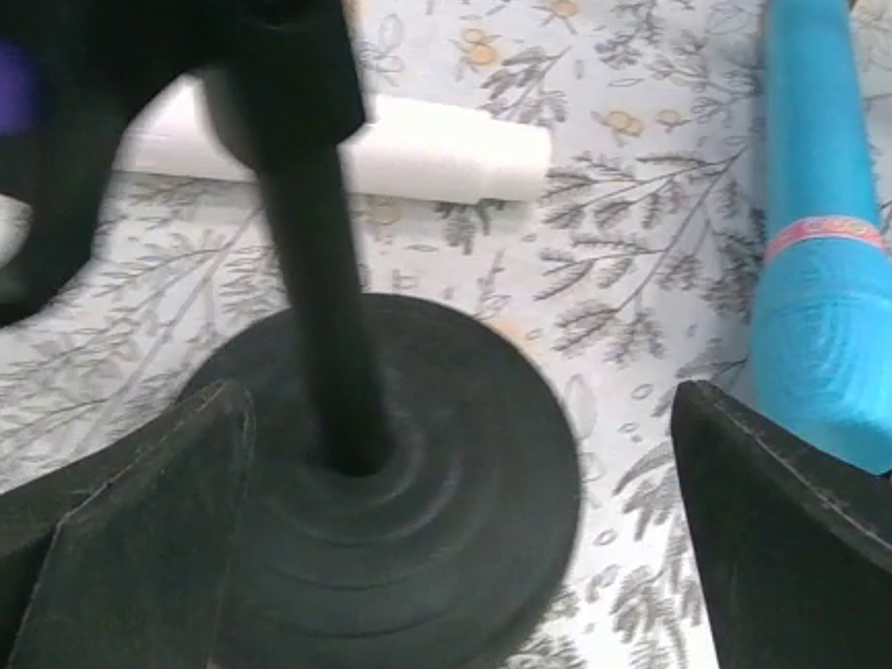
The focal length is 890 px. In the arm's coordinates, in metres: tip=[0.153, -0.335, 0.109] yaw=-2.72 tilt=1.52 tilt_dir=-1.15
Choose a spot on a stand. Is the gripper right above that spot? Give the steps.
Stand: at (411, 525)
Spot straight below the gripper: (431, 563)
Offset right in the picture ≈ -0.005 m
Offset up in the picture ≈ 0.009 m
Picture right, in the arm's axes = (cos(yaw), sin(yaw)) = (cos(-2.72), sin(-2.72)) = (-0.912, -0.409)
Picture up, in the arm's axes = (-sin(yaw), cos(yaw)) = (0.409, -0.912)
Move = offset right · picture right + offset up · picture up = -0.005 · (-0.912, -0.409) + 0.009 · (0.409, -0.912) = (0.008, -0.006) m
New position = tip + move = (0.153, -0.335) + (0.008, -0.006) = (0.161, -0.341) m
Distance to move = √(0.008² + (-0.006)²) = 0.010 m
Lined up (within 0.02 m)? 0.010 < 0.02, so yes
